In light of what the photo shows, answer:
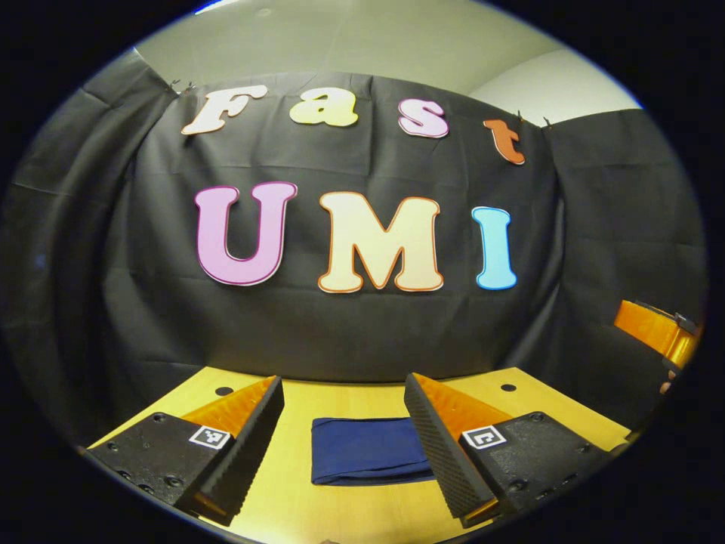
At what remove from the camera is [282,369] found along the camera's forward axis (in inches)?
24.16

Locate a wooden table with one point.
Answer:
(348, 499)

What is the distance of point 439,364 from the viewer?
0.664m

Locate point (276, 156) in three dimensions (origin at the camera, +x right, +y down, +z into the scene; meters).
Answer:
(-0.214, -0.337, 0.527)

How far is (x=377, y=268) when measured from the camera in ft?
1.990

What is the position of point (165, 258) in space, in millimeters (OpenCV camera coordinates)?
(-554, -47, 515)

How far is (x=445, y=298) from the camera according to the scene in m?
0.642

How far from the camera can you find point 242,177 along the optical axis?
52.5cm

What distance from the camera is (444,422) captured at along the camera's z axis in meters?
0.073

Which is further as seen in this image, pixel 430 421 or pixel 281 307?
pixel 281 307

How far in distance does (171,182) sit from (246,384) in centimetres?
71.3

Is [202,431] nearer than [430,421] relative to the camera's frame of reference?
Yes

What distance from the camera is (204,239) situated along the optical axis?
1.719 feet

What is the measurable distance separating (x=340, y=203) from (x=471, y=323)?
0.535 metres

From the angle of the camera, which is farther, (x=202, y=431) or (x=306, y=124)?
(x=306, y=124)

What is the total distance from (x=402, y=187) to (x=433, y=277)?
28.3 centimetres

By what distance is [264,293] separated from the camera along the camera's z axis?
0.574 meters

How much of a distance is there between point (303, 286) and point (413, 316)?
1.004 feet
